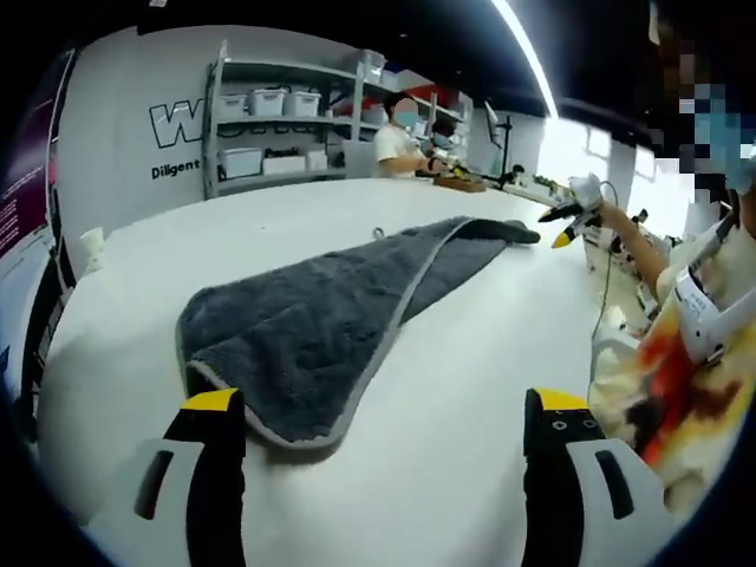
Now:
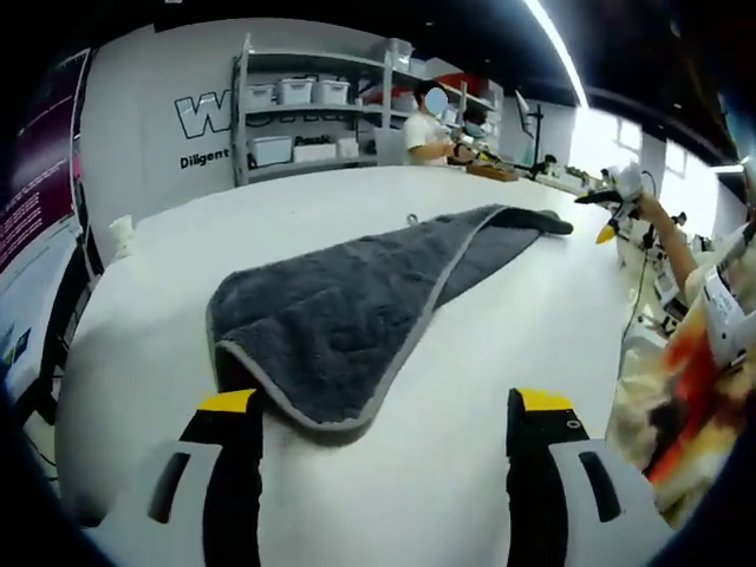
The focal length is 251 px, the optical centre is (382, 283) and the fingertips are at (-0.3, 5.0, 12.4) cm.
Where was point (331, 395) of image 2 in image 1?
[301, 414]
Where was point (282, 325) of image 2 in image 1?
[249, 344]
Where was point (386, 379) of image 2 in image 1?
[355, 396]
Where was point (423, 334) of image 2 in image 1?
[390, 350]
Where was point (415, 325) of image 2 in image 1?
[381, 340]
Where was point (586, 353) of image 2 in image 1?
[555, 359]
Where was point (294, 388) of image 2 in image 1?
[263, 406]
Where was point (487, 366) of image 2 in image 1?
[454, 378]
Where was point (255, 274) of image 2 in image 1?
[222, 292]
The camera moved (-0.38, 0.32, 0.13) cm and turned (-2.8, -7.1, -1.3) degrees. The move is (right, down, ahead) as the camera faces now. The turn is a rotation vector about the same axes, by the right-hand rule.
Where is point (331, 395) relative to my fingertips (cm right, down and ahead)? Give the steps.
Same point in image 1: (301, 414)
Lens distortion: too large to triangulate
Depth ≈ 15.1 cm
Right of the camera ≈ -3.3 cm
Down from the camera ≈ 7.4 cm
From the fingertips = (right, down, depth) - fingertips = (-3.3, 7.4, 15.1) - (-0.3, 5.0, 12.4) = (-3.0, 2.4, 2.7) cm
Between the fingers? no
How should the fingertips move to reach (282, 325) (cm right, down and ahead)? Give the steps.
Same point in image 1: (249, 344)
Lens distortion: too large to triangulate
Depth ≈ 17.6 cm
Right of the camera ≈ -7.5 cm
Down from the camera ≈ 3.2 cm
From the fingertips = (right, down, depth) - fingertips = (-7.5, 3.2, 17.6) - (-0.3, 5.0, 12.4) = (-7.2, -1.8, 5.2) cm
Between the fingers? no
